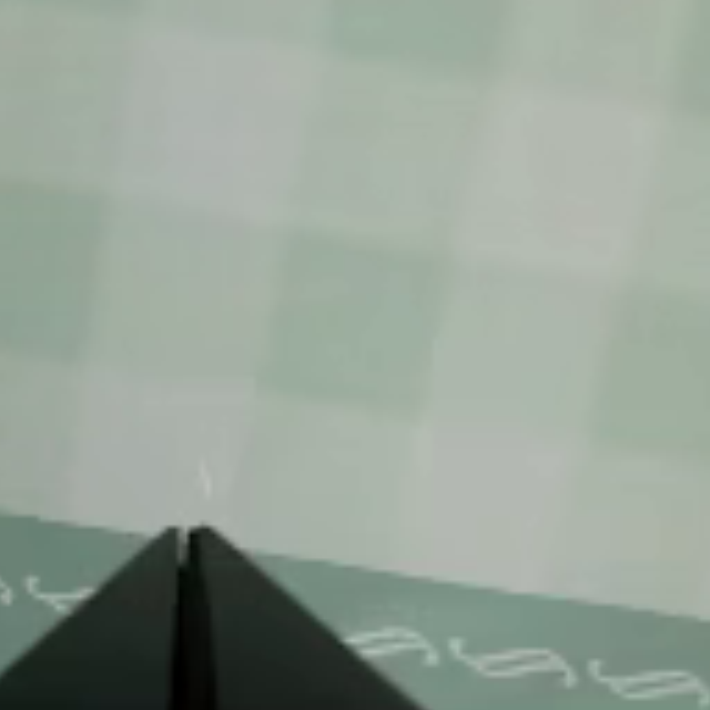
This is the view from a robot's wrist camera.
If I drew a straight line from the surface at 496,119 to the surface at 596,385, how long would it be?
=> Around 2.8 inches, point to point.
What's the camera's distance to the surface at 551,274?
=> The camera is 12.4 inches from the surface at 551,274.
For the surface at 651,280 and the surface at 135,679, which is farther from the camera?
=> That's the surface at 651,280.
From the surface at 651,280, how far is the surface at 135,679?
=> It comes to 8.4 inches.
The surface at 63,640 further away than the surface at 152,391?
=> No
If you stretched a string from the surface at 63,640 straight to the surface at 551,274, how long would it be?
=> My estimate is 7.6 inches.
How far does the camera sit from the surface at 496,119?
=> Its depth is about 11.8 inches.
